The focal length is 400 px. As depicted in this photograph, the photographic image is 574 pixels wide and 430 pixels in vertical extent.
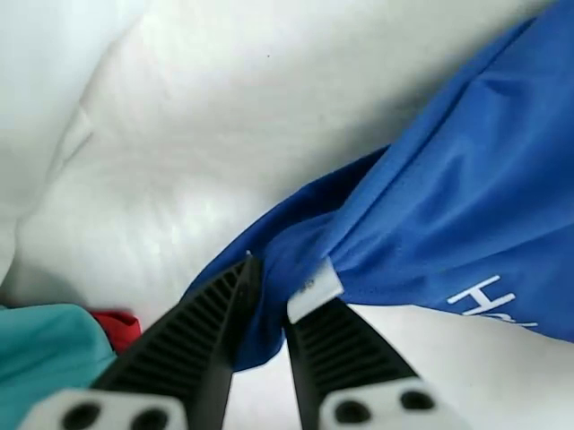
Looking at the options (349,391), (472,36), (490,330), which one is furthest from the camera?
(490,330)

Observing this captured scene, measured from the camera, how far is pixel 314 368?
0.088 m

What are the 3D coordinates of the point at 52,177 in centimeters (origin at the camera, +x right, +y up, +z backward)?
(-9.9, 1.6, -17.3)

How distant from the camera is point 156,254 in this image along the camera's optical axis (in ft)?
0.612

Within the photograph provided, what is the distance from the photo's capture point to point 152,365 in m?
0.087

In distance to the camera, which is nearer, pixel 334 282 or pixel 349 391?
pixel 349 391

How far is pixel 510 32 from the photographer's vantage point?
14.4 centimetres

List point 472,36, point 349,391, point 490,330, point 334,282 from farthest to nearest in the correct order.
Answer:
point 490,330, point 472,36, point 334,282, point 349,391

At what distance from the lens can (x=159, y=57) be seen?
0.154 m

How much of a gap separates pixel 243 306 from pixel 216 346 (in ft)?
0.078

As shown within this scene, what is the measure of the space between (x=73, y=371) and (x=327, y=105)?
0.149 metres

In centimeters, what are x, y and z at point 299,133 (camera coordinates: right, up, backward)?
(0.5, 3.3, -16.4)

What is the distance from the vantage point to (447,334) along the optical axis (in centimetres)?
20.2

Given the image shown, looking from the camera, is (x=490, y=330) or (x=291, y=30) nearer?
(x=291, y=30)

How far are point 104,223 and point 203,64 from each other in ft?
0.271

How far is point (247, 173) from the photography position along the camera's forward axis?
0.171 meters

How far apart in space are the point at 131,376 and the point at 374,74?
130 millimetres

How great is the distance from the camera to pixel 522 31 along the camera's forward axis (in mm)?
142

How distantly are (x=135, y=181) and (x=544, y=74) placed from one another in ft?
0.525

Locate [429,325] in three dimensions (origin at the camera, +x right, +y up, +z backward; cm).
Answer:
(7.0, -5.5, -20.1)

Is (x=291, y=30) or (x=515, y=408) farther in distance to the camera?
(x=515, y=408)

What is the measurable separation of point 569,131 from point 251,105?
0.386 ft

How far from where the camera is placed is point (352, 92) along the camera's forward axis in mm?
158
